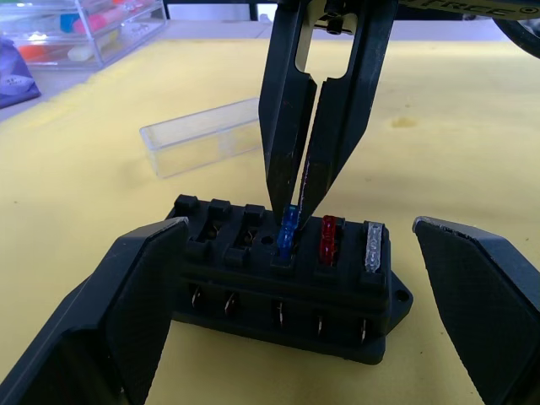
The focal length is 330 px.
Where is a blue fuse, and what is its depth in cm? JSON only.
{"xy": [289, 224], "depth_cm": 11.9}
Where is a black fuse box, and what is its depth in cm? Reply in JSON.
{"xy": [336, 310], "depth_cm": 11.0}
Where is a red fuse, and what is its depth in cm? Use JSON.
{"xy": [326, 245], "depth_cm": 11.7}
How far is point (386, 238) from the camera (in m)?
0.12
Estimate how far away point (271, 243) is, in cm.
12.7
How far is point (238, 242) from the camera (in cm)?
12.8
